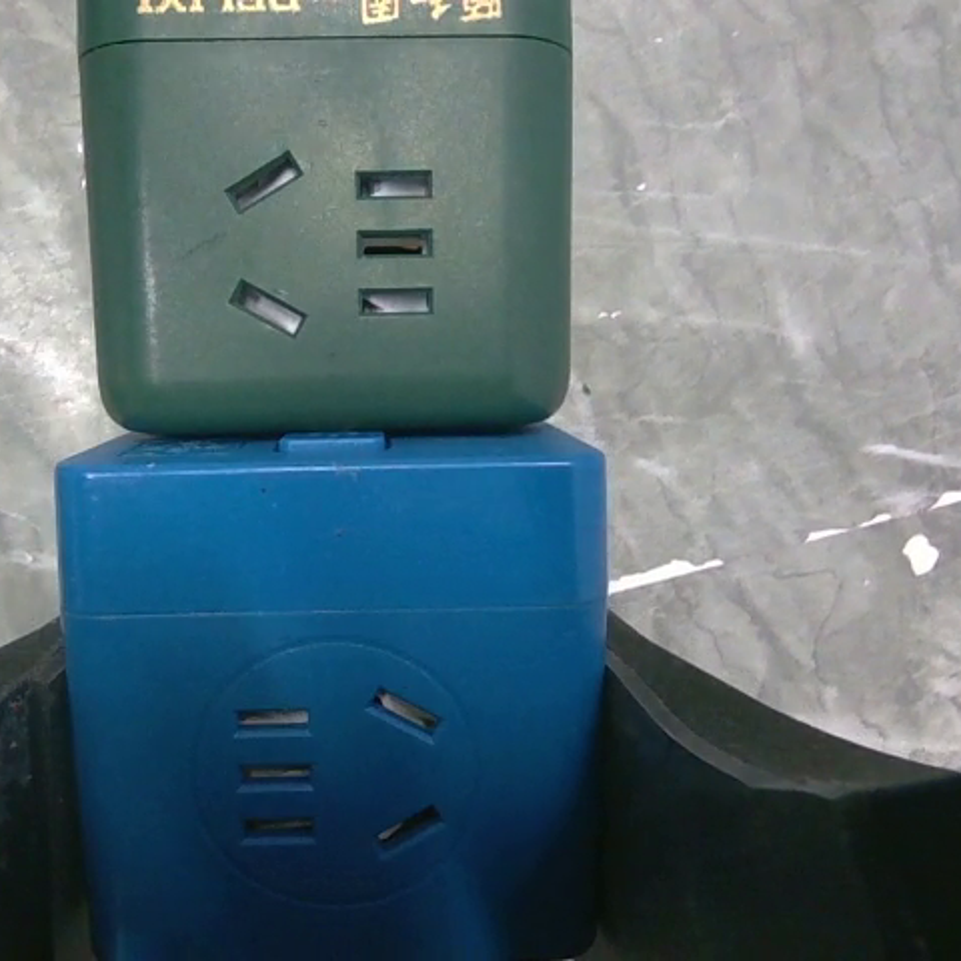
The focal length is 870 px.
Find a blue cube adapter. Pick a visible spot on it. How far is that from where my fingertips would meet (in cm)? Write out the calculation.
Where the fingertips would meet: at (352, 585), depth ≈ 14.9 cm
Blue cube adapter: at (337, 585), depth ≈ 9.1 cm
Ahead = object depth - fingertip depth = 9.1 - 14.9 = -5.8 cm
Right of the fingertips ≈ 0.1 cm
Down from the fingertips ≈ -0.7 cm
Straight-line distance = √(ahead² + right² + down²) = √((-5.8)² + 0.1² + (-0.7)²) = 5.8 cm
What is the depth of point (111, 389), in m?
0.10
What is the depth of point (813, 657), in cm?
16.2
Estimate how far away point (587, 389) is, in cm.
15.7
